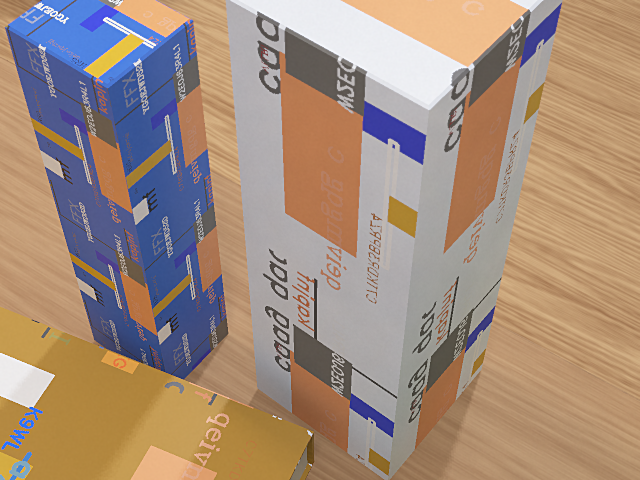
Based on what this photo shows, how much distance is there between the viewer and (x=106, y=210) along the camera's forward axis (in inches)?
15.73

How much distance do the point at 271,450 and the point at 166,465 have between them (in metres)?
0.041

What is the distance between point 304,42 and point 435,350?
15.1 cm

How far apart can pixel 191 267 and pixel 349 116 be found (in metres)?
0.148

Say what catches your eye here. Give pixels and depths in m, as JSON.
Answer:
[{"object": "box", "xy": [128, 171], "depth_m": 0.372}]

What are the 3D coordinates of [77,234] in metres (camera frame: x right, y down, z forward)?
(-0.093, -0.002, 0.431)

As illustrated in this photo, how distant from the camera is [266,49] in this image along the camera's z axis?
1.047ft

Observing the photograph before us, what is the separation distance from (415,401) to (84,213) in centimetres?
14.2

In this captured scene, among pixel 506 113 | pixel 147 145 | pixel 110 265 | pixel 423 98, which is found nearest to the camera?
pixel 423 98

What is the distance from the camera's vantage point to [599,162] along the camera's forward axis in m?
1.666

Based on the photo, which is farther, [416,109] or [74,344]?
[74,344]

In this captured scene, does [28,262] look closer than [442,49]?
No

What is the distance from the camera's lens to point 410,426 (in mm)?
442

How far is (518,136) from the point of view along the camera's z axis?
1.187 ft

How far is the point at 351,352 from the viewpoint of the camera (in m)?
0.405

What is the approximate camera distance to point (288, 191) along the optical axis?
14.24 inches

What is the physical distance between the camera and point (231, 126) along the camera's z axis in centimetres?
170.9

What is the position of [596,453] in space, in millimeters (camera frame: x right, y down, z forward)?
(114, 88, 467)
